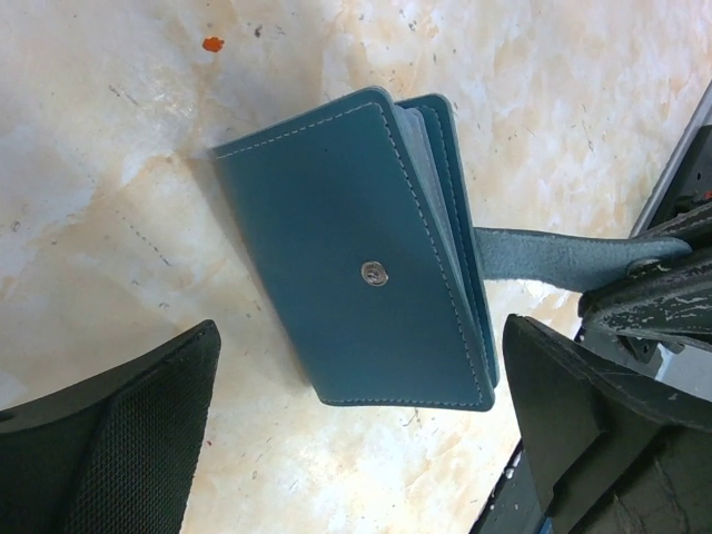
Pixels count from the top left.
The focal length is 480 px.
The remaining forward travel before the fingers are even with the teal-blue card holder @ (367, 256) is 1.5 centimetres.
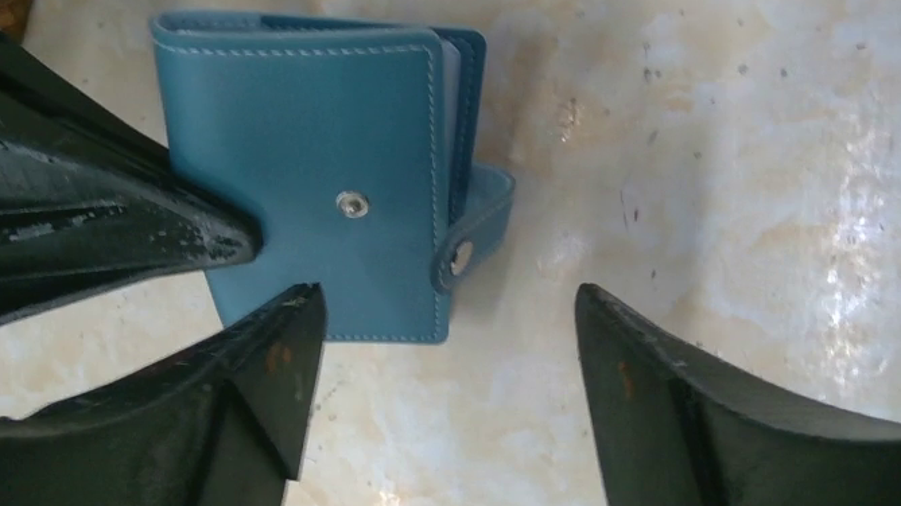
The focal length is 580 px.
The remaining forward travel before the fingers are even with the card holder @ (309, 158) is 2.5 centimetres.
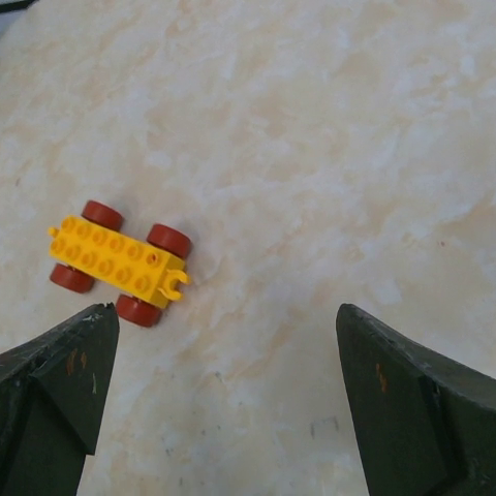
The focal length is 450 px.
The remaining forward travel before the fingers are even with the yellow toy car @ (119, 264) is 9.3 centimetres.
